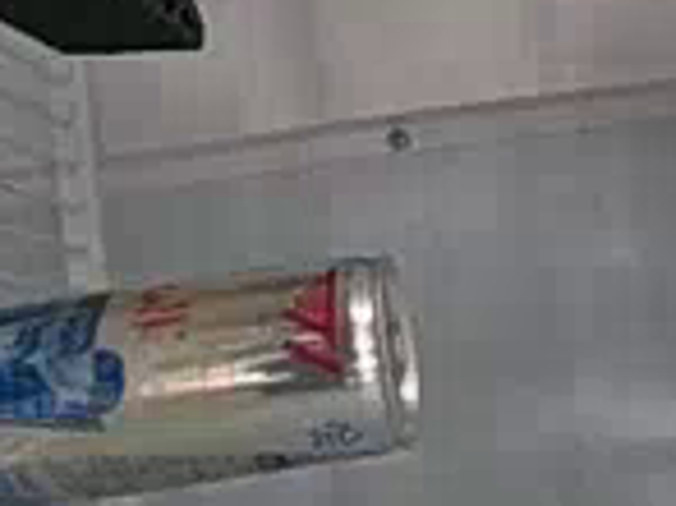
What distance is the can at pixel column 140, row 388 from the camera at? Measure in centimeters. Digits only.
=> 25.4
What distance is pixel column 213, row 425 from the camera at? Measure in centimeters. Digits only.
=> 25.2
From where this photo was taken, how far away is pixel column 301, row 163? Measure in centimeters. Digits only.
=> 43.4
